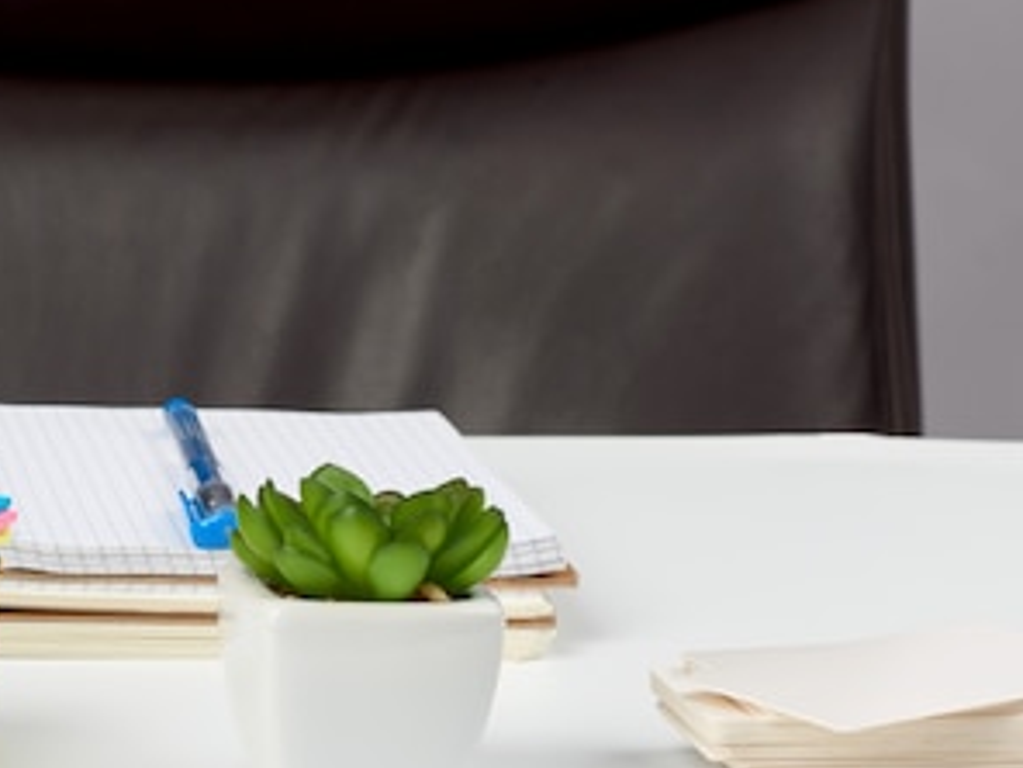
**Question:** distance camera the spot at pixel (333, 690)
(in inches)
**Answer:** 31.7 in from the camera.

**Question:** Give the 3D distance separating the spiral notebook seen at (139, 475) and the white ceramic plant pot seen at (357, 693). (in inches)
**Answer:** Around 9.0 in, point to point.

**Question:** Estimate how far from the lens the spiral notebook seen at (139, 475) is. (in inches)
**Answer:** I'd estimate 40.5 in.

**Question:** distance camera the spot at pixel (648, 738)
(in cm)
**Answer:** The depth is 87.7 cm.

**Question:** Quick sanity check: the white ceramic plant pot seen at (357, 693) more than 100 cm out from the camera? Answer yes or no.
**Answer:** no

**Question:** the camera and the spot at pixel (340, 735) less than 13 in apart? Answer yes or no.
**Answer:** no

